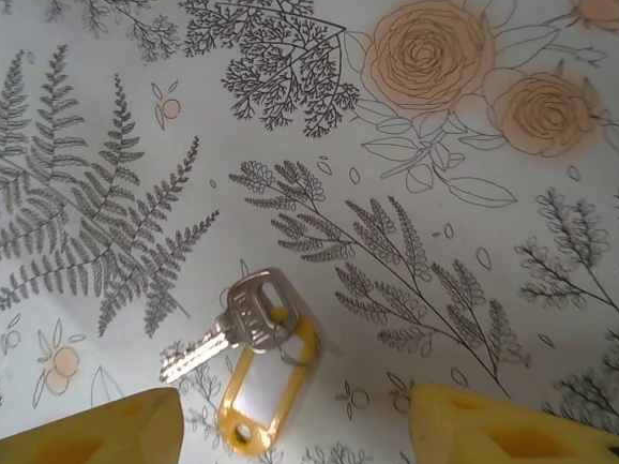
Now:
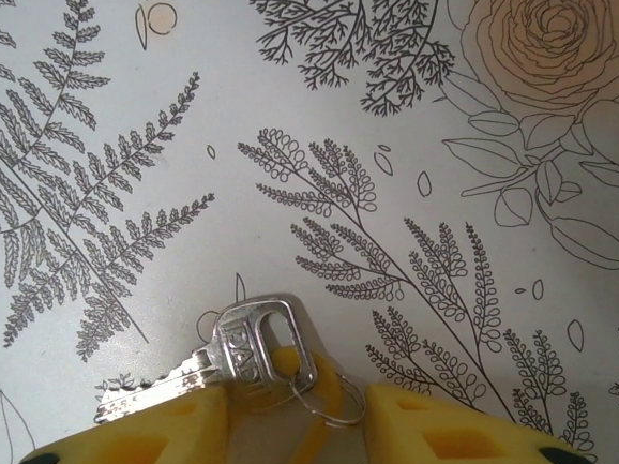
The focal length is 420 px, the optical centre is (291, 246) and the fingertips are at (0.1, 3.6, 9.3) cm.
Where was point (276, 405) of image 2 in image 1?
[276, 347]
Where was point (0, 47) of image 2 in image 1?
[78, 148]
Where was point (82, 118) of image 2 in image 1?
[131, 179]
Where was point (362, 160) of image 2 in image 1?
[310, 168]
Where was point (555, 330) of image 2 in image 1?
[467, 257]
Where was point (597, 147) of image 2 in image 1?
[468, 126]
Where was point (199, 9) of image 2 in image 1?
[193, 97]
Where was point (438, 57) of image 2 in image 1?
[348, 92]
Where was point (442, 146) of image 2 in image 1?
[362, 148]
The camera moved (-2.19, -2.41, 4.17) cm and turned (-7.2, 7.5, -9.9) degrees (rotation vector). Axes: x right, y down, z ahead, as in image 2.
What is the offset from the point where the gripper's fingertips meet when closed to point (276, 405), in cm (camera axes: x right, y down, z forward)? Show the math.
Match in image 1: (276, 347)
Lens distortion: small
Corrected for the turn = (276, 347) rotated by (7.2, -7.5, 9.9) degrees = (209, 285)
Disparity in y = 285 − 405 = -120 px
Pixels from centre = 285 − 246 = 39 px
Depth = (focal length × move down − pixels from centre × move ahead) / disparity = (420 × (-2.41) − 39 × 4.17) / (-120) = (-1012.2 − 162.63) / (-120) = -1174.83 / (-120) = 9.8 cm
Right of the camera = (x − centre x) × depth / focal length = (276 − 291) × 9.8 / 420 = -0.3 cm
Down from the camera = (y − centre y) × depth / focal length = (405 − 246) × 9.8 / 420 = 3.7 cm
From the fingertips = (right, down, depth) − fingertips = (-0.3, 3.7, 9.8) − (0.1, 3.6, 9.3) = (-0.4, 0.1, 0.5) cm
Would closing now pinch that exact spot? yes
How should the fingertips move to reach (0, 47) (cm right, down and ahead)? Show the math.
Match in image 1: (78, 148)
Lens distortion: small
Corrected for the turn = (78, 148) rotated by (7.2, -7.5, 9.9) degrees = (20, 34)
Disparity in x = 20 − 0 = 20 px
Pixels from centre = 20 − 291 = -271 px
Depth = (focal length × move right − pixels from centre × move ahead) / disparity = (420 × (-2.19) − (-271) × 4.17) / 20 = (-919.8 − (-1130.07)) / 20 = 210.27 / 20 = 10.5 cm
Right of the camera = (x − centre x) × depth / focal length = (0 − 291) × 10.5 / 420 = -7.3 cm
Down from the camera = (y − centre y) × depth / focal length = (47 − 246) × 10.5 / 420 = -5.0 cm
From the fingertips = (right, down, depth) − fingertips = (-7.3, -5.0, 10.5) − (0.1, 3.6, 9.3) = (-7.4, -8.6, 1.2) cm
Would closing now pinch that exact spot? no
